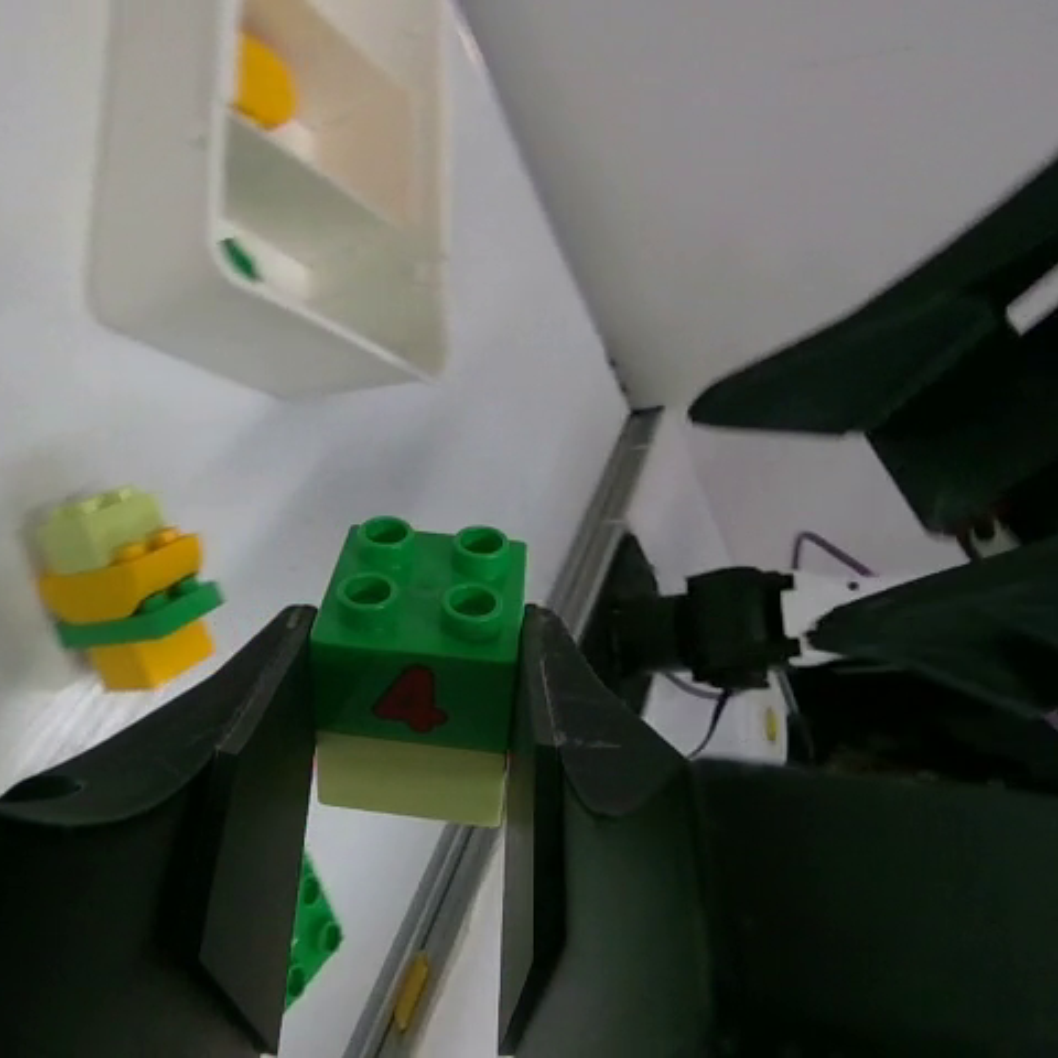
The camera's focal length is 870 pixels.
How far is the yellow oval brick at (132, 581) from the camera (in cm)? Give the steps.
True size ≈ 6.0 cm
Endpoints: (47, 605), (198, 563)
Size in the image = sqrt((198 - 47)^2 + (605 - 563)^2) = 157 px
Depth = focal length * true size / size in the image = 870 * 6.0 / 157 = 33.2 cm
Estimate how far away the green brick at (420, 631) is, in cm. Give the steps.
True size ≈ 3.1 cm
Endpoints: (315, 619), (517, 643)
Size in the image = sqrt((517 - 315)^2 + (643 - 619)^2) = 203 px
Depth = focal length * true size / size in the image = 870 * 3.1 / 203 = 13.3 cm
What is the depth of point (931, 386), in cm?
24.7
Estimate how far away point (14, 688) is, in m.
0.315
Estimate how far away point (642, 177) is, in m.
0.751
